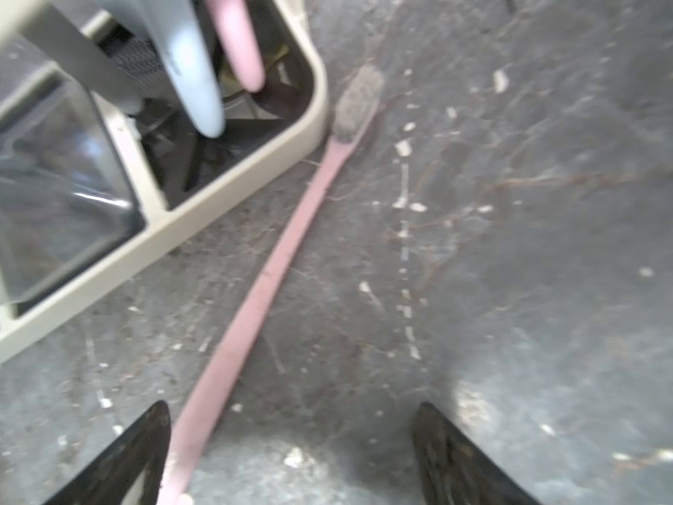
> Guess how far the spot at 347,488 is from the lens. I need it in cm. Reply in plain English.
The z-distance from the camera to the spot at 347,488 is 10.3 cm.
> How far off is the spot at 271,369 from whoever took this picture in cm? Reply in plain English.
The estimated depth of the spot at 271,369 from the camera is 10.5 cm.
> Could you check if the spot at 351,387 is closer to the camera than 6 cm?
No.
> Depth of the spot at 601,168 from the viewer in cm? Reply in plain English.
From where the picture was taken, the spot at 601,168 is about 10.2 cm away.
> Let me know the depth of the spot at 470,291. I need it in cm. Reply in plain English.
The distance between the lens and the spot at 470,291 is 10.3 cm.
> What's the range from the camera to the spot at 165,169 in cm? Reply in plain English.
The camera depth at the spot at 165,169 is 9.2 cm.
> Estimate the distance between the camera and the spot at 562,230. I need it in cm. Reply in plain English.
The camera depth at the spot at 562,230 is 10.2 cm.
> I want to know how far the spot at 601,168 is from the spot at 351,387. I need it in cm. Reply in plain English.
Measured in 3D, the distance from the spot at 601,168 to the spot at 351,387 is 10.5 cm.
